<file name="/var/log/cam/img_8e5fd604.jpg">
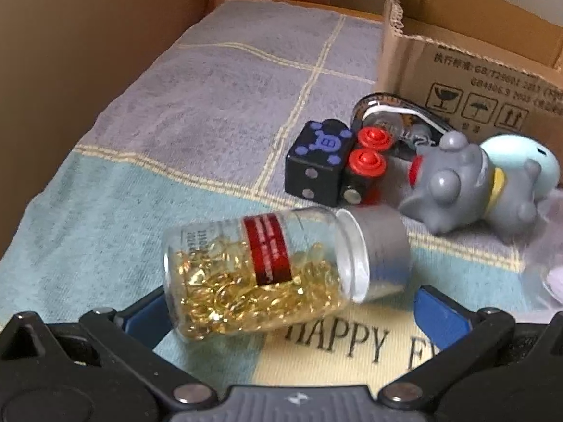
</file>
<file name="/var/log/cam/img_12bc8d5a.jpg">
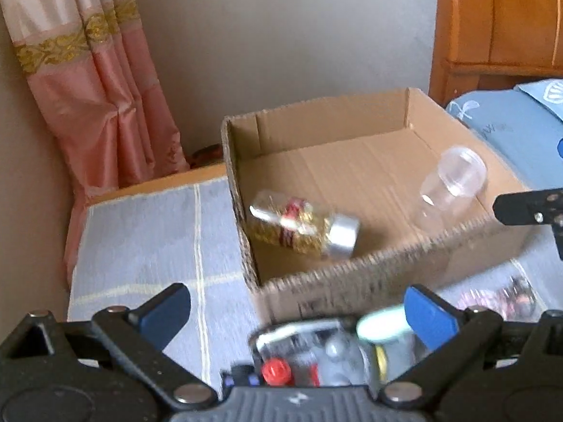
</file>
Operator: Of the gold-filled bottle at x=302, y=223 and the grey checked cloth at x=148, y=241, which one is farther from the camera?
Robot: the grey checked cloth
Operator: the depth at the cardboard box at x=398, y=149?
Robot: ~0.431 m
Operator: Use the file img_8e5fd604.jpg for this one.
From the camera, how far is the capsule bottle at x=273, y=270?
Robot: ~0.121 m
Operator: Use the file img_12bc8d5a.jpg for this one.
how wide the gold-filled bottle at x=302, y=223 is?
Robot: ~0.042 m
